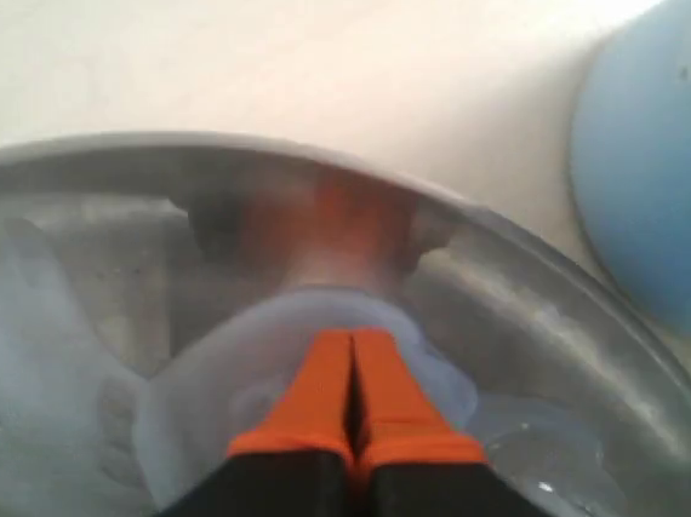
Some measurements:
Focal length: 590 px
estimated 3D distance, pixel (598, 178) to pixel (154, 430): 10.7 centimeters
distance from camera to pixel (187, 500): 6.5 centimeters
camera depth of pixel (598, 178): 13.0 centimeters
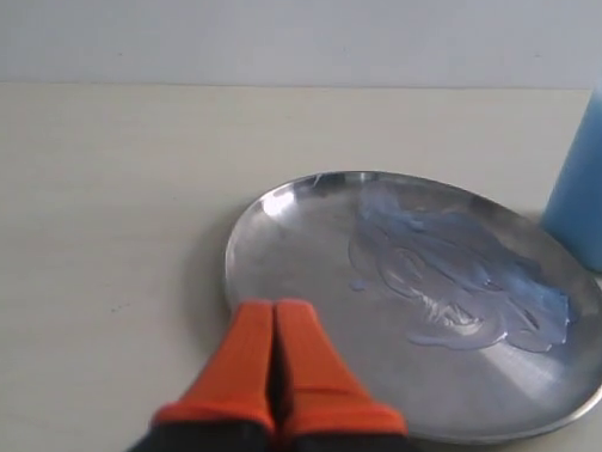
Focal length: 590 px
estimated 3D distance, pixel (515, 35) to pixel (292, 225): 43.3 centimeters
distance from camera to pixel (419, 348): 36.0 centimeters
camera depth of pixel (85, 379): 31.7 centimeters
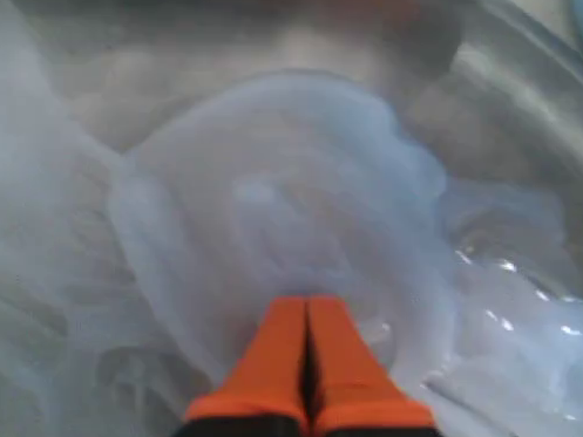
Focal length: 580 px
estimated 3D distance, pixel (424, 79) to pixel (413, 109): 0.7 centimeters
distance from camera to pixel (99, 141): 11.6 centimeters
camera depth of pixel (19, 396): 12.0 centimeters
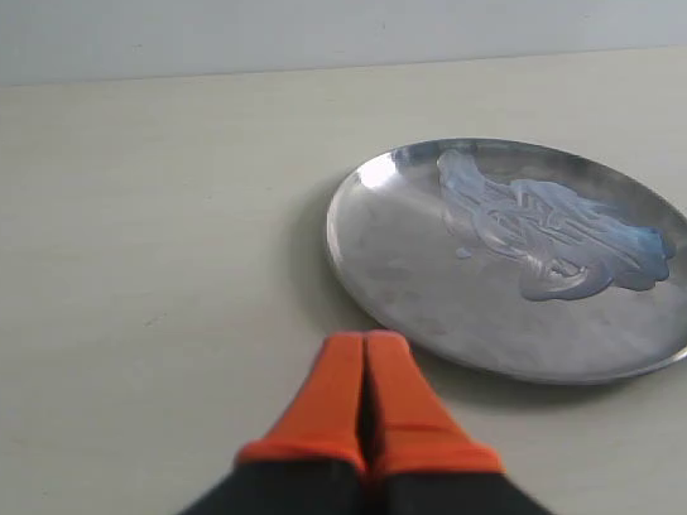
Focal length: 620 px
estimated 3D distance, pixel (337, 423) to pixel (634, 295): 33.9 centimeters
distance from camera to pixel (137, 118): 55.9 centimeters
camera depth of pixel (44, 225): 43.1 centimeters
